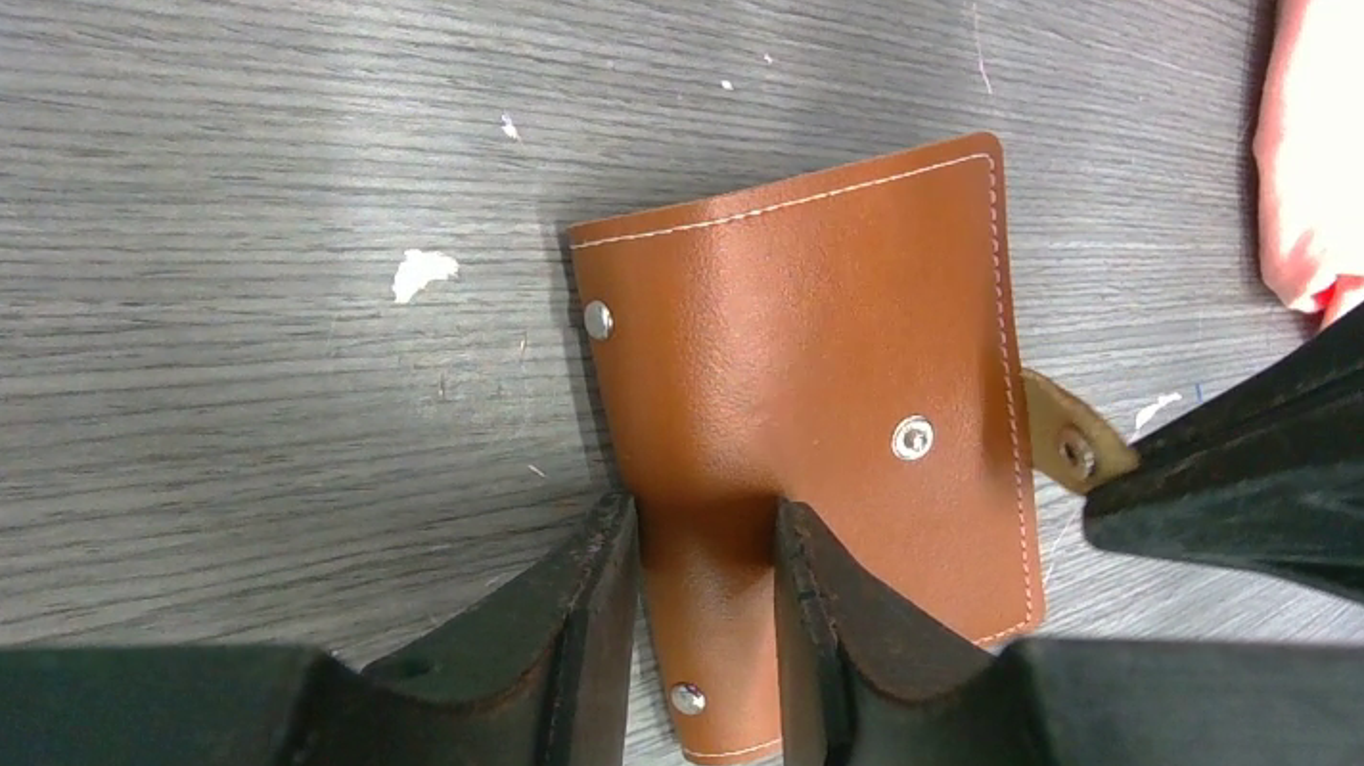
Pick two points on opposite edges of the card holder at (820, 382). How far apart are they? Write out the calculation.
True span ≈ 7.6 cm
Opposite edges: (634, 497), (1024, 412)
Span in pixels = √((1024 − 634)² + (497 − 412)²) = 399 px
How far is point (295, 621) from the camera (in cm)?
12.2
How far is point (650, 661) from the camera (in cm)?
16.0
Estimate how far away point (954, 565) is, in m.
0.164
